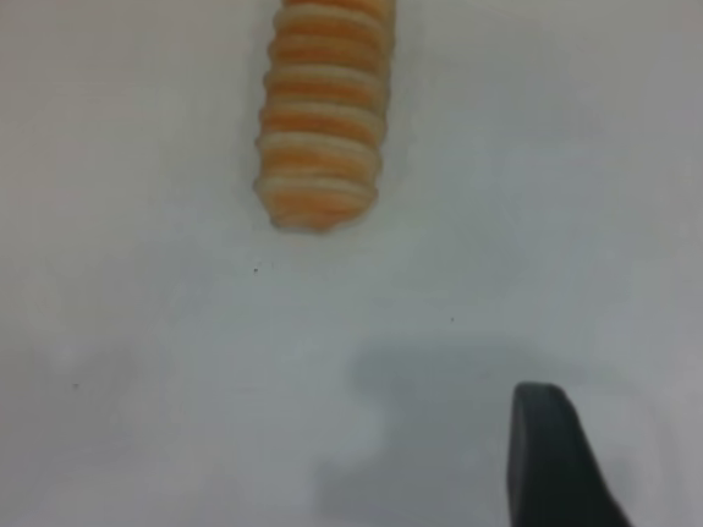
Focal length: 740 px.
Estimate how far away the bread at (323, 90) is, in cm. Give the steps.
Physical size ≈ 6.3 cm
Endpoints: (264, 84), (389, 98)
Size in pixels = √((389 - 264)² + (98 - 84)²) = 126 px
Depth = focal length × physical size / size in pixels = 740 × 6.3 / 126 = 37.0 cm
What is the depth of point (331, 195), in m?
0.356
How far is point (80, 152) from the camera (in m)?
0.390
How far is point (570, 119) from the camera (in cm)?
41.1
